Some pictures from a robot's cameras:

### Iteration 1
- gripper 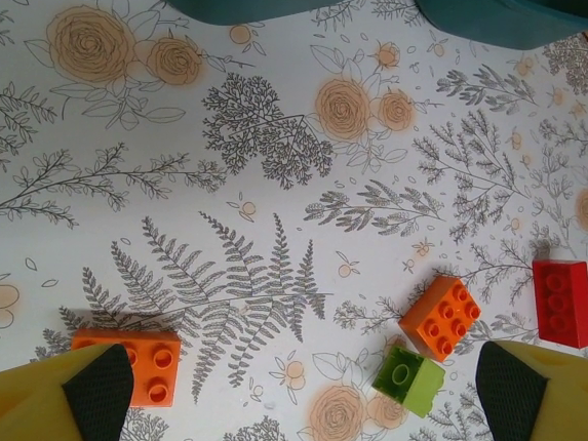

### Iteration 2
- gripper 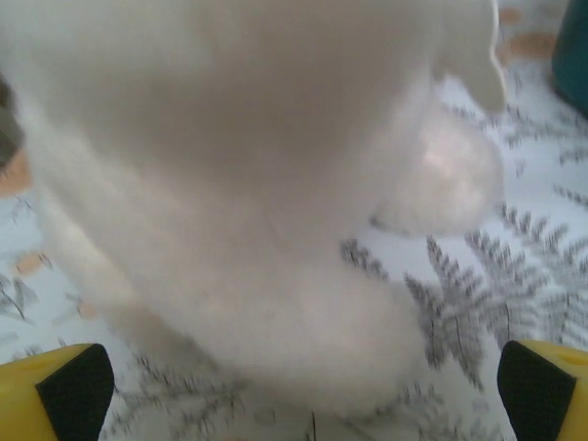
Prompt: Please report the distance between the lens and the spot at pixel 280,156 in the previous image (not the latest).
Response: 9.4in.

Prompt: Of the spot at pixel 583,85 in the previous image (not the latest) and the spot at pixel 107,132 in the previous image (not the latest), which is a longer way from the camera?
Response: The spot at pixel 583,85 in the previous image (not the latest).

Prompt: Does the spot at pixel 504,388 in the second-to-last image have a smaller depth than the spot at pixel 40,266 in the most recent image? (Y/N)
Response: Y.

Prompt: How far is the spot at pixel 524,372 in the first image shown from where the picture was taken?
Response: 3.0in.

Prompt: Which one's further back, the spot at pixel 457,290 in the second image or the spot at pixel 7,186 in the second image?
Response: The spot at pixel 7,186 in the second image.

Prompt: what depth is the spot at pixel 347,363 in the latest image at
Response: 5.3in.

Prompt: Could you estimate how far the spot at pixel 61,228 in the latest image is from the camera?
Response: 5.7in.

